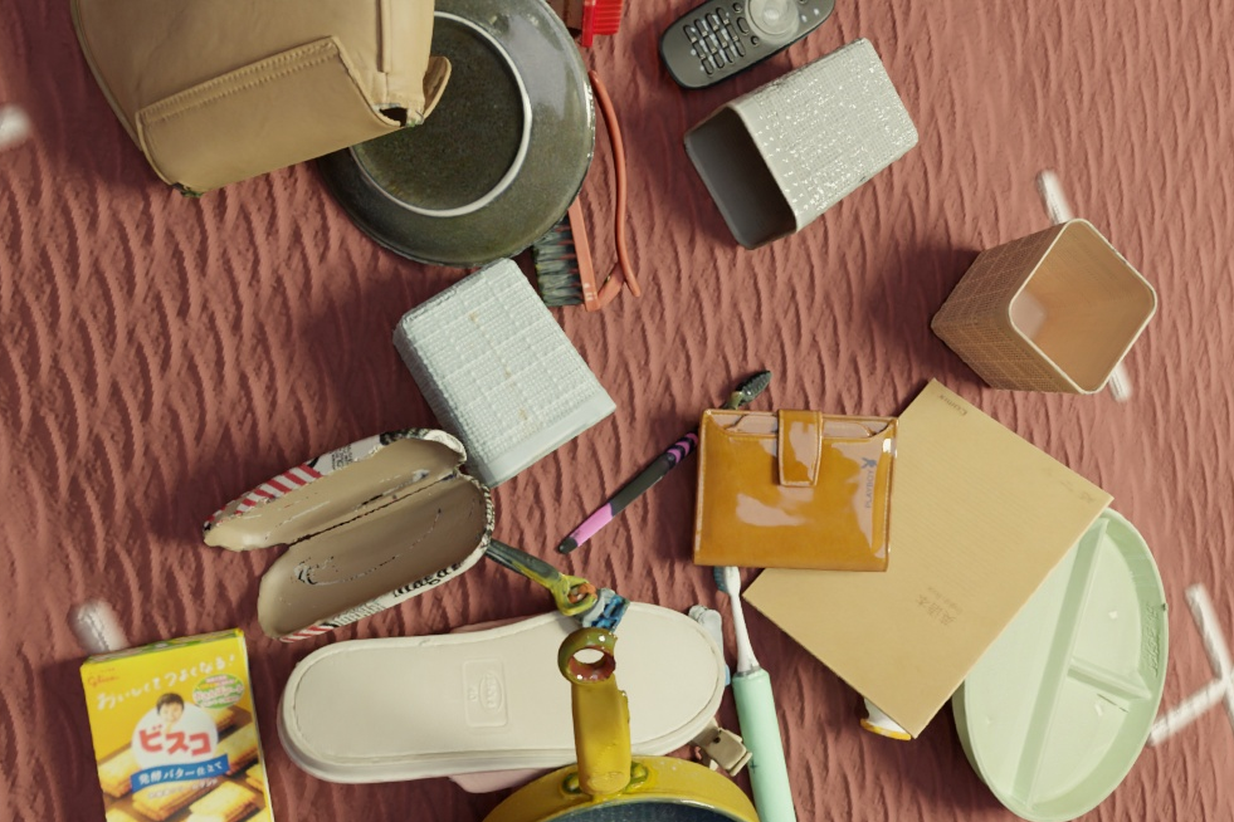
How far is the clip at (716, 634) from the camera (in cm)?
77.8
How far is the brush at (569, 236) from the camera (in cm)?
72.0
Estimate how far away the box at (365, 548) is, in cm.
65.5
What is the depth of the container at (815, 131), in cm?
75.5
